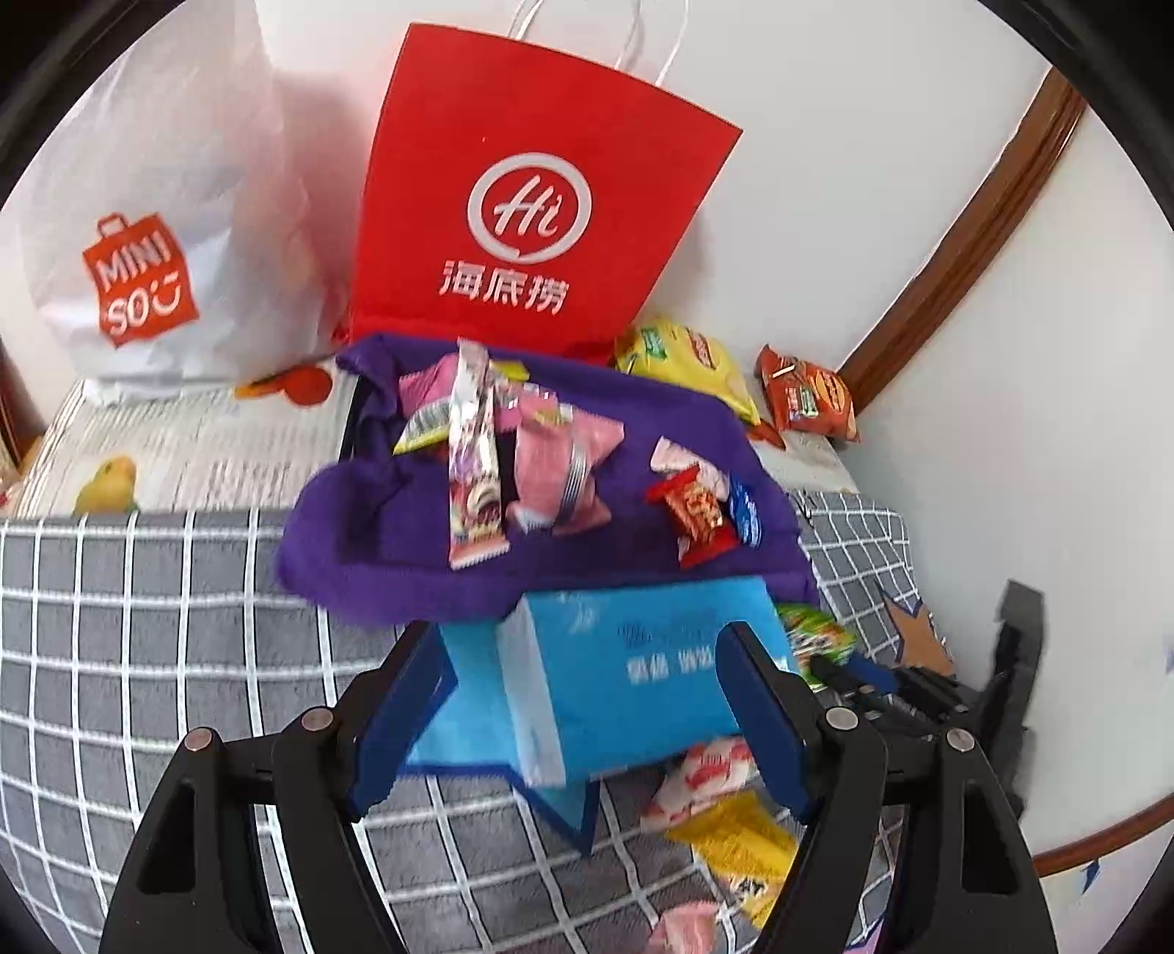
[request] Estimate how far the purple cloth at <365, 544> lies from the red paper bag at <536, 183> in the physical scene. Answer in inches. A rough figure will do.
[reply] Roughly 10 inches.
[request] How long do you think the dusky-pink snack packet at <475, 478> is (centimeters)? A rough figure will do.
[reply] Best guess, 12 centimeters.
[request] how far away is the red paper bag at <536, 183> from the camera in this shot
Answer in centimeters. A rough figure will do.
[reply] Approximately 24 centimeters.
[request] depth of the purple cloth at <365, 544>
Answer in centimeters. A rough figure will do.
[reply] It's roughly 23 centimeters from the lens.
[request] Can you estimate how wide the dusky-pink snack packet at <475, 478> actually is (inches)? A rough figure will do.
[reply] Best guess: 1 inch.
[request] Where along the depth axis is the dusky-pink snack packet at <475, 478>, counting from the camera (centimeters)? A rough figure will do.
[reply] Somewhere near 24 centimeters.
